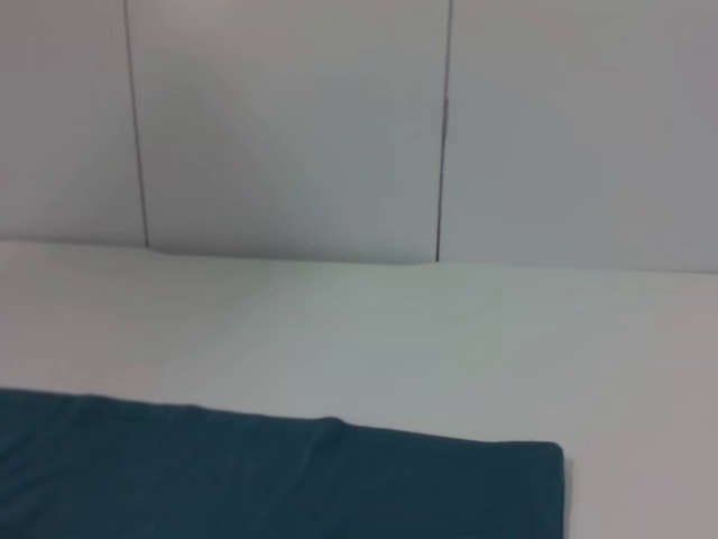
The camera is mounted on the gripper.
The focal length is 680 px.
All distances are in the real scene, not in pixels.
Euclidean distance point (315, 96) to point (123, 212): 31.4 centimetres
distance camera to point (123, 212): 92.5 centimetres
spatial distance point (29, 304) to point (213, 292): 18.8 centimetres
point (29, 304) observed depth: 72.2 centimetres
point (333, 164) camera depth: 84.7 centimetres
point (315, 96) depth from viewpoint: 82.6 centimetres
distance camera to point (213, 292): 76.1 centimetres
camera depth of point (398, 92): 80.6 centimetres
